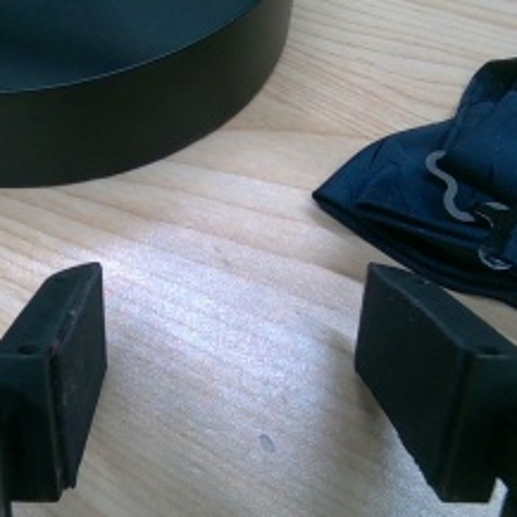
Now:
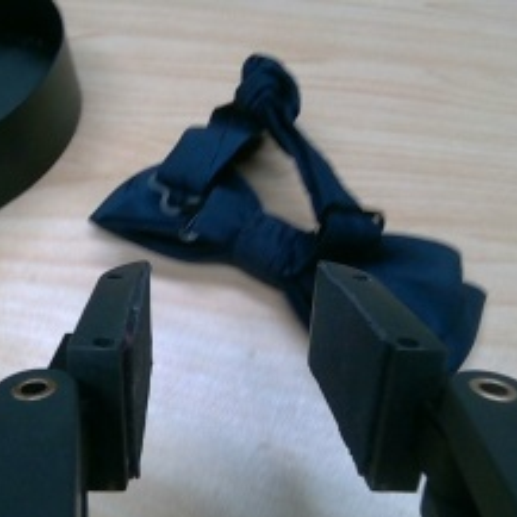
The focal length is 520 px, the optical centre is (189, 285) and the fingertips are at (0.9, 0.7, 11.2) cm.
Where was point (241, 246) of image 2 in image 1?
out of view
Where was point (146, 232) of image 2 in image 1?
[411, 236]
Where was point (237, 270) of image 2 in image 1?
out of view
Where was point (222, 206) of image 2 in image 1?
out of view
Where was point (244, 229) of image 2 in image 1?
out of view
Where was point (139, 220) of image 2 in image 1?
[414, 219]
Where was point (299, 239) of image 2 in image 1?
out of view
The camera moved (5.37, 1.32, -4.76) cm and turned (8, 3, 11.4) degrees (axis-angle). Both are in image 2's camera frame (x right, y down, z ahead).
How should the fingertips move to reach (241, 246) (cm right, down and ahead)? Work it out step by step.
Same point in image 1: out of view, so can't triangulate
Depth: about 15.1 cm
Right of the camera = (x - centre x) * depth / focal length = (241 - 189) * 15.1 / 520 = 1.5 cm
Down from the camera = (y - centre y) * depth / focal length = (246 - 285) * 15.1 / 520 = -1.1 cm
Offset = (right, down, depth) - fingertips = (1.5, -1.1, 15.1) - (0.9, 0.7, 11.2) = (0.6, -1.8, 3.9) cm
Between the fingers? no
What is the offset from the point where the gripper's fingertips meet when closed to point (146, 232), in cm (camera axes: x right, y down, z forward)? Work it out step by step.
Same point in image 1: (411, 236)
Lens distortion: small
Without the rotation = (411, 236) rotated by (-8, -3, -11.4) degrees = (371, 270)
Shift in x = 371 - 146 = 225 px
Pixels from centre = 371 - 189 = 182 px
Depth = (focal length * move right - pixels from centre * move ahead) / shift = (520 * 5.37 - 182 * (-4.76)) / 225 = (2792.4 - (-866.32)) / 225 = 3658.72 / 225 = 16.3 cm
Right of the camera = (x - centre x) * depth / focal length = (146 - 189) * 16.3 / 520 = -1.3 cm
Down from the camera = (y - centre y) * depth / focal length = (232 - 285) * 16.3 / 520 = -1.7 cm
Offset = (right, down, depth) - fingertips = (-1.3, -1.7, 16.3) - (0.9, 0.7, 11.2) = (-2.2, -2.4, 5.1) cm
Between the fingers? no
